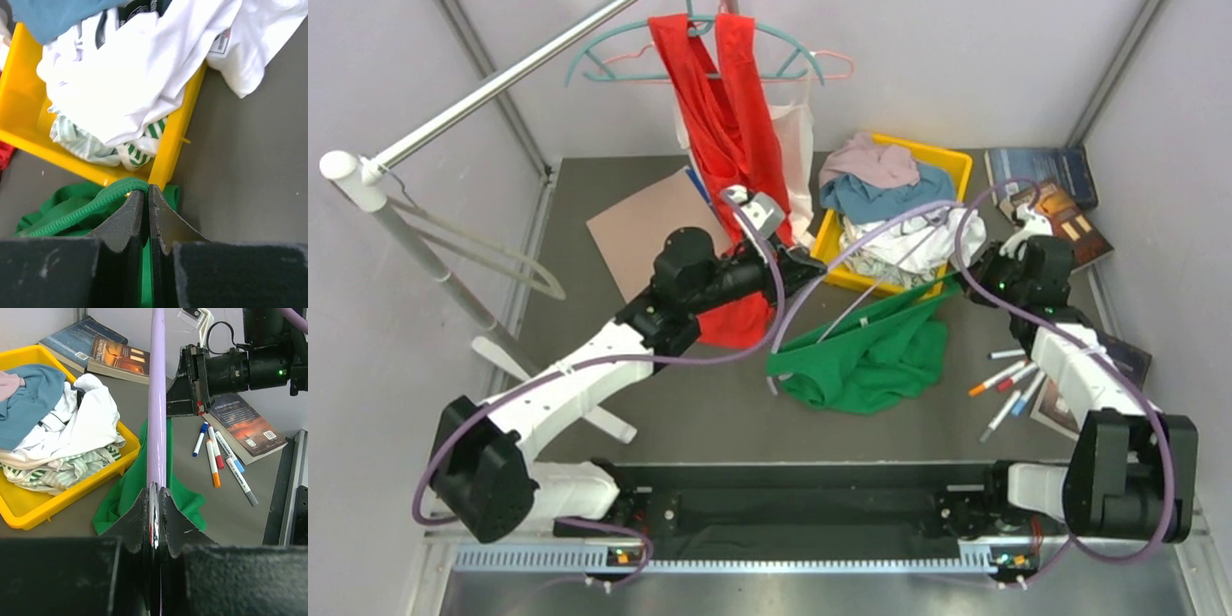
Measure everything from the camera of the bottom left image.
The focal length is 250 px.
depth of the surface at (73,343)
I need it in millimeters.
679 millimeters.
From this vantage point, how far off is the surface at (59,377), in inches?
20.3 inches.
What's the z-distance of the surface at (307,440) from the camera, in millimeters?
673 millimeters.
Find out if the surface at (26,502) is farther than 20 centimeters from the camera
Yes.
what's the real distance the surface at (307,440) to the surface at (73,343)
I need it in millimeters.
689 millimeters.
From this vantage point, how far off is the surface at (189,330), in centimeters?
65.8 centimeters.
